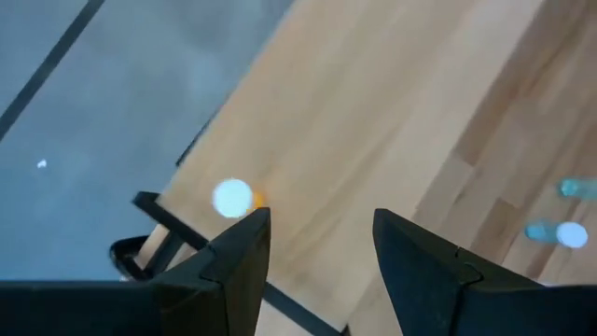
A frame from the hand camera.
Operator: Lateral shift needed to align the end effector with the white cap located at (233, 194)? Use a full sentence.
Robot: The left/right displacement of the white cap located at (233, 194) relative to the tool tip is 0.056 meters left.
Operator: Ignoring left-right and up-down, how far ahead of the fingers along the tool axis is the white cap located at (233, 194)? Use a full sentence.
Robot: Measured along the approach axis, the fingertips are short of the white cap located at (233, 194) by 0.092 meters.
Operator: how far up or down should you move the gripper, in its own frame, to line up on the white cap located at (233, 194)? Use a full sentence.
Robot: The gripper's vertical error to the white cap located at (233, 194), expressed in its own frame, is 0.030 meters down.
